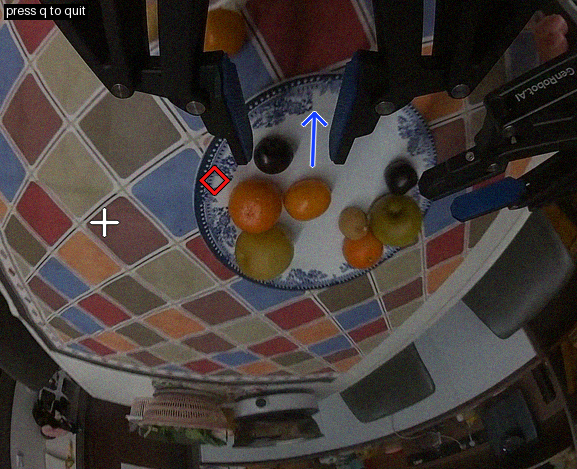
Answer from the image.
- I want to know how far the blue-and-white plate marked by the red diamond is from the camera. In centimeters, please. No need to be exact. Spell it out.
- Eighteen centimetres
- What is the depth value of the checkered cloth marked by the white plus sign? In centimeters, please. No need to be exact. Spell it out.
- Twenty centimetres
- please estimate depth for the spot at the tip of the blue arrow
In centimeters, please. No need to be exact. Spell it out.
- Seventeen centimetres
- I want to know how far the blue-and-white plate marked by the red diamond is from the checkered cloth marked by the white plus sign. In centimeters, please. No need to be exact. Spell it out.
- Twelve centimetres
